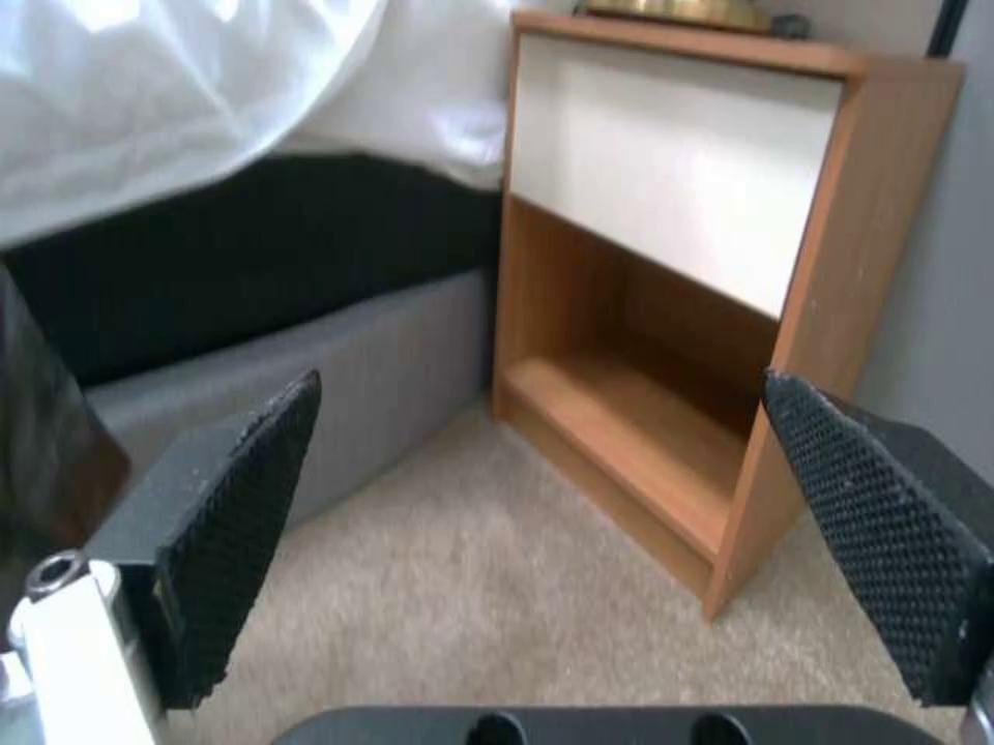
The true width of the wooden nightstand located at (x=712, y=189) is 49.1 cm.
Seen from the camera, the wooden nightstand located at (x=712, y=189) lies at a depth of 47.5 cm.
